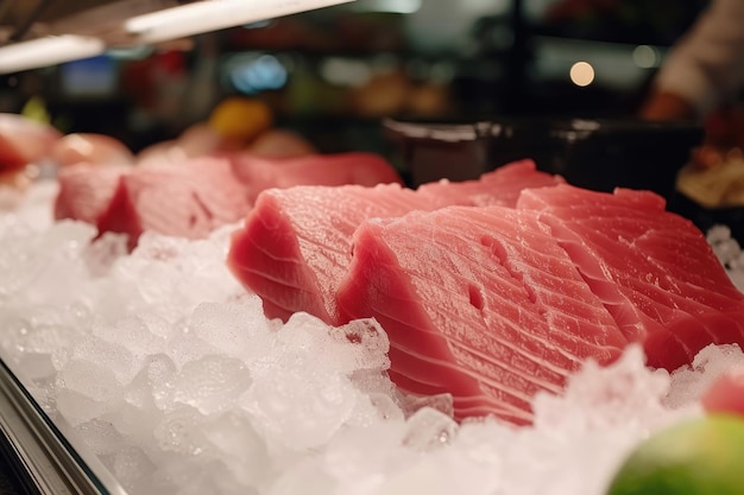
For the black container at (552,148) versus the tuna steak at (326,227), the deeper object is the black container.
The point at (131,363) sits 69.0 centimeters from the camera.
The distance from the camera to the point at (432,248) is 69.0 centimeters.
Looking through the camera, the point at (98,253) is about 98.8 centimeters away.
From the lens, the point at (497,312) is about 67.3 centimeters away.
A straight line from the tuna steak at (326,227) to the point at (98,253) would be 29.9 centimeters long.
